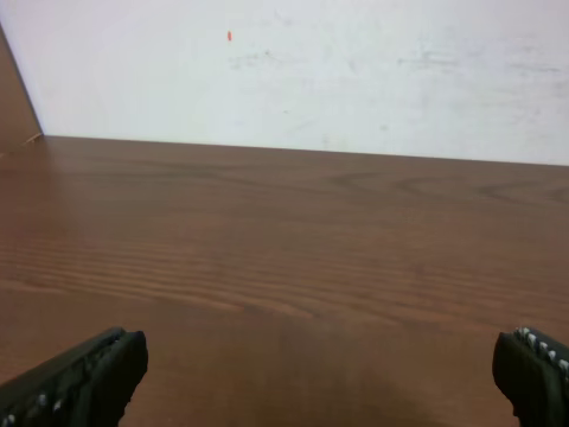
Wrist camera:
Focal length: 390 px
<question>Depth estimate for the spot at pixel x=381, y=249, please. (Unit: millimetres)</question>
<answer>395 mm.</answer>
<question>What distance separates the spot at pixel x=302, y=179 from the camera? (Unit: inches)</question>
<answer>21.0 in.</answer>
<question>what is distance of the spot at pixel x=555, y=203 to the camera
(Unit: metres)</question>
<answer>0.457 m.</answer>
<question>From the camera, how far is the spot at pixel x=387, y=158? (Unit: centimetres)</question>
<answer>58.7 cm.</answer>
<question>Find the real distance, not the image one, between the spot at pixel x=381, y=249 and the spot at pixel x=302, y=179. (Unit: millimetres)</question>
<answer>178 mm.</answer>
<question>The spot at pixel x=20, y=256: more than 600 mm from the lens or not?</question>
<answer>No.</answer>
